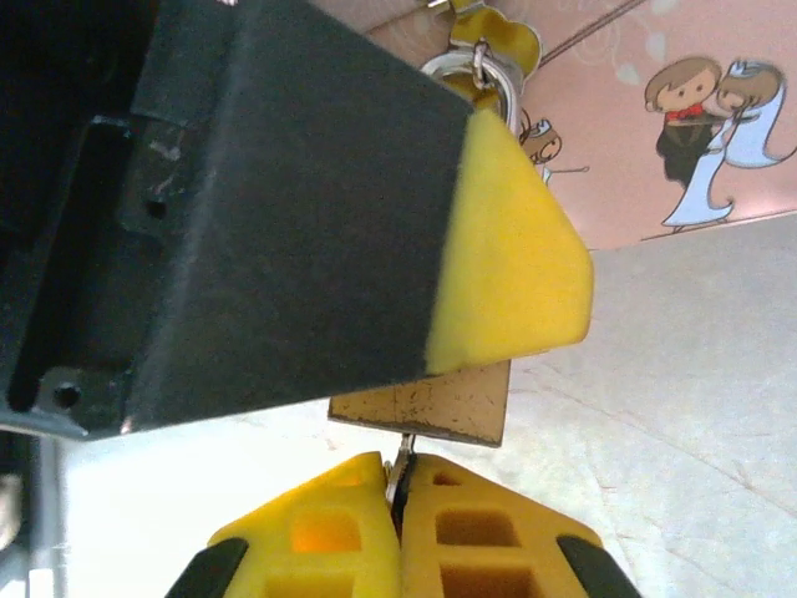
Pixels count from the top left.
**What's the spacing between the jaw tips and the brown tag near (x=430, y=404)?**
2.4 cm

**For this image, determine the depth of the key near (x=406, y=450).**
8.9 cm

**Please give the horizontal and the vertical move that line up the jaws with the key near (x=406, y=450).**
0.1 cm right and 0.9 cm up

